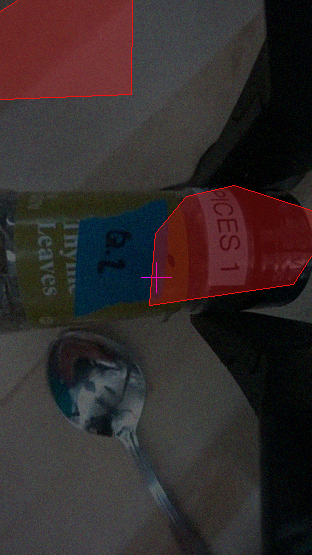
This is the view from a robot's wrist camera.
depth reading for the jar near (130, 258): 7.5 centimetres.
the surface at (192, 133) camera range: 13.9 centimetres.
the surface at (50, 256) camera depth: 7.0 centimetres.
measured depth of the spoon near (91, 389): 11.4 centimetres.
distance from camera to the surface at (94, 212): 7.6 centimetres.
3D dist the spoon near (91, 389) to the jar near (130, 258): 6.7 centimetres.
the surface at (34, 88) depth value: 12.4 centimetres.
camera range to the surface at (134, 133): 13.4 centimetres.
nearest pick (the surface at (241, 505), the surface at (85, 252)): The surface at (85, 252).
